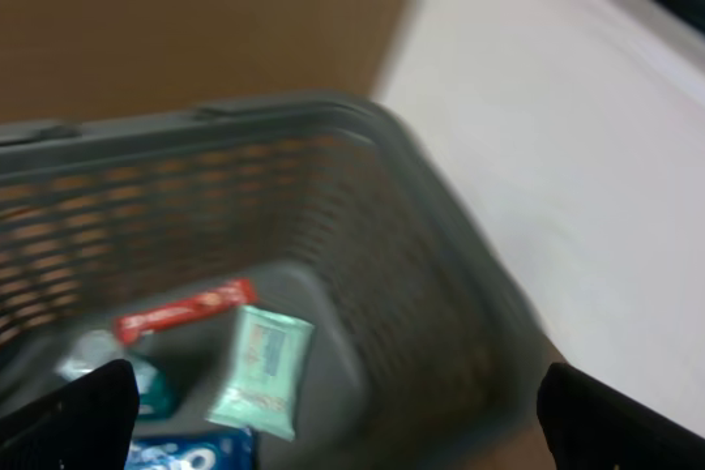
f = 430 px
> Hooking the basket located at 88,219 and towing it rightward across the picture would take it which way, away from the centre or toward the centre?
toward the centre
> Moving sideways at a steady speed, the basket located at 88,219 would exit the picture quickest by heading which way, right or left?
left
